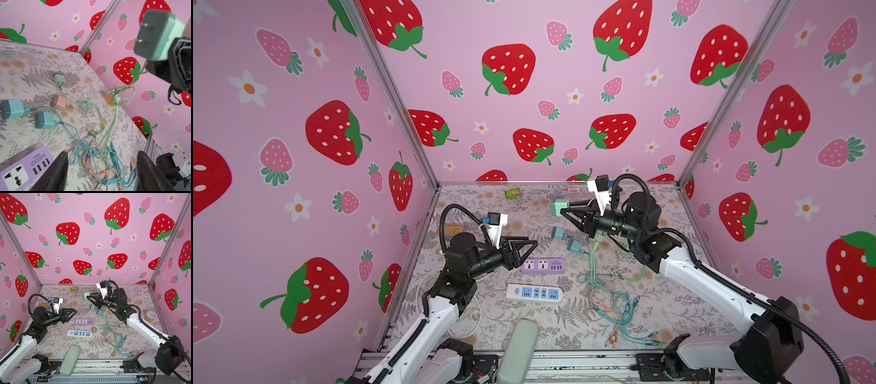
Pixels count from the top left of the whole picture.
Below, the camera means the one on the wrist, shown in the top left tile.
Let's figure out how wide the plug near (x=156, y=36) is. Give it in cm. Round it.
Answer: The plug near (x=156, y=36): about 4 centimetres.
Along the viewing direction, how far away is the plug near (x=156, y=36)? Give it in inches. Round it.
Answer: Roughly 4 inches from the viewpoint.
